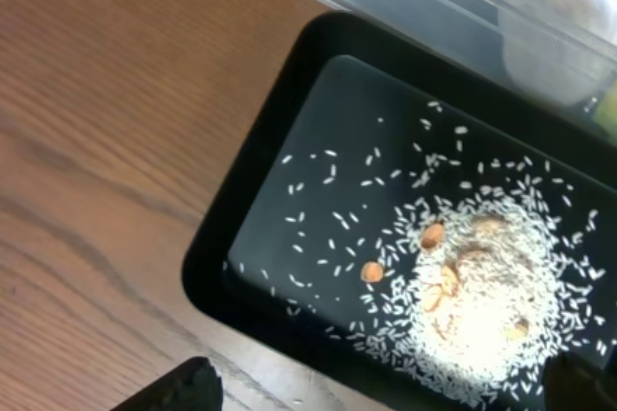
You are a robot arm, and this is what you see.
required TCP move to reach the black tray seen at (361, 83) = left 11 mm, up 22 mm, forward 229 mm
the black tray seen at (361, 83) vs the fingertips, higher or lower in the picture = higher
